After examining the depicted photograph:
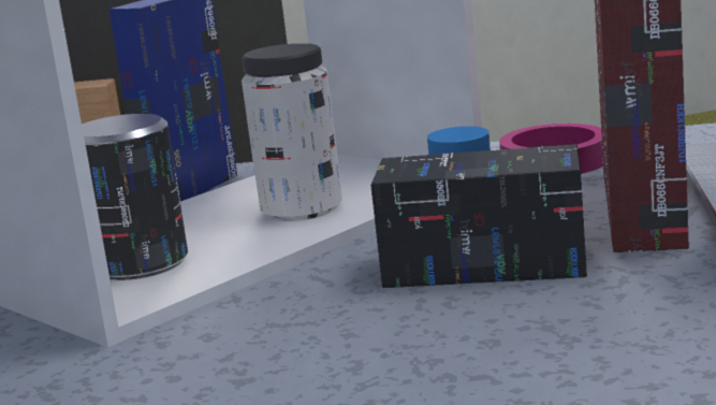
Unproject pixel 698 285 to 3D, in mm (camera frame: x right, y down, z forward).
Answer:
(223, 54, 787)

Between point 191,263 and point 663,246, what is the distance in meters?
0.348

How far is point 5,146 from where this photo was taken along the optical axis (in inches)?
32.24

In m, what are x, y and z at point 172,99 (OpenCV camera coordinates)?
(-0.167, -0.093, 1.082)

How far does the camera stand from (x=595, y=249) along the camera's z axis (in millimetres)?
871

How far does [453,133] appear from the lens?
922mm

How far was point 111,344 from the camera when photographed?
0.800 metres

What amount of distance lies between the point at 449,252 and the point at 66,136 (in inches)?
10.54

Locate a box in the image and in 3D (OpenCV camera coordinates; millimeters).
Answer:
[480, 217], at (83, 10, 818)

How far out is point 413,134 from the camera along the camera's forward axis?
1.092 m

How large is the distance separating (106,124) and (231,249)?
134 mm

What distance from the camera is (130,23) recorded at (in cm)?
104.8

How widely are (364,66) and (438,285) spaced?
33.4 centimetres

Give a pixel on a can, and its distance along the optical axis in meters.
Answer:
[135, 194], 0.869 meters

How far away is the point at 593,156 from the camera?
1055mm

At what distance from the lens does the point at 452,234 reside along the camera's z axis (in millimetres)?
825

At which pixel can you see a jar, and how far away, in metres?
(291, 131), 0.953 metres
